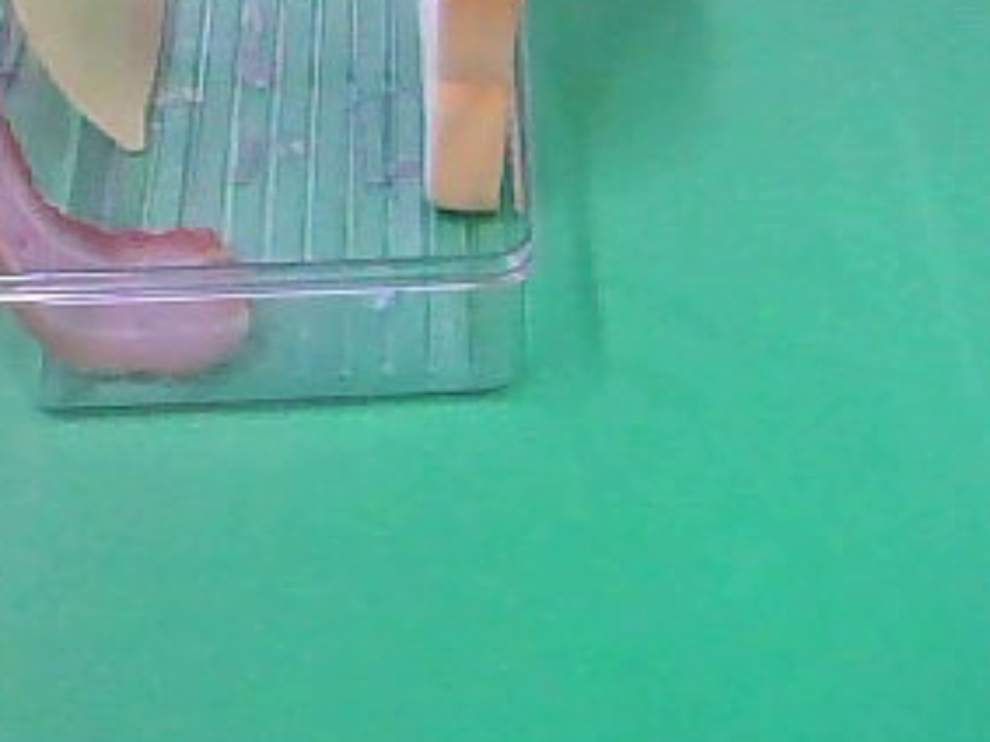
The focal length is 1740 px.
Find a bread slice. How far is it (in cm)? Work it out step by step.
Location: (470, 47)
Edge pixels: (421, 17), (515, 24)
Size in the image = √((515 - 421)² + (24 - 17)²) = 94 px
True size ≈ 2.3 cm
Depth = focal length · true size / size in the image = 1740 · 2.3 / 94 = 42.6 cm
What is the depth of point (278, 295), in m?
0.41
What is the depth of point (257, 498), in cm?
42.2
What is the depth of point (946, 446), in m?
0.43
